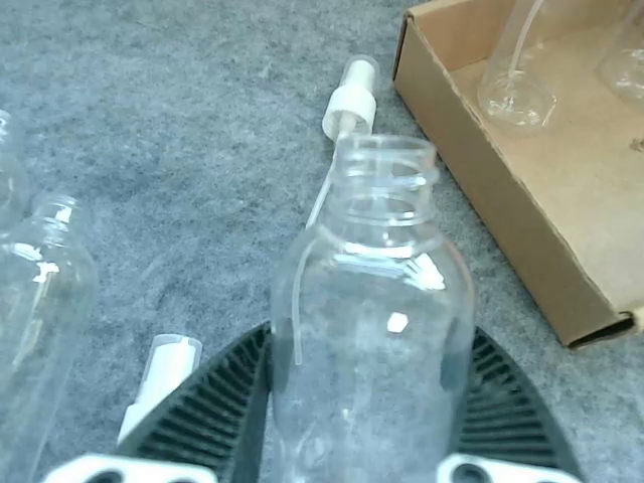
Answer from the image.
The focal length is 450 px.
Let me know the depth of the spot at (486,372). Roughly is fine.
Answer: The spot at (486,372) sits about 0.11 meters away.
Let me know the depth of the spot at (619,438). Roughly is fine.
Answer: The spot at (619,438) sits about 0.16 meters away.
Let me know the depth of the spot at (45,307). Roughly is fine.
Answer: The spot at (45,307) sits about 0.16 meters away.
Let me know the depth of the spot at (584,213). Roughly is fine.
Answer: The spot at (584,213) sits about 0.20 meters away.
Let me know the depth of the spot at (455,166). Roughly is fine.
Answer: The spot at (455,166) sits about 0.20 meters away.
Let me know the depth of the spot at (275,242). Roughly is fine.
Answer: The spot at (275,242) sits about 0.19 meters away.
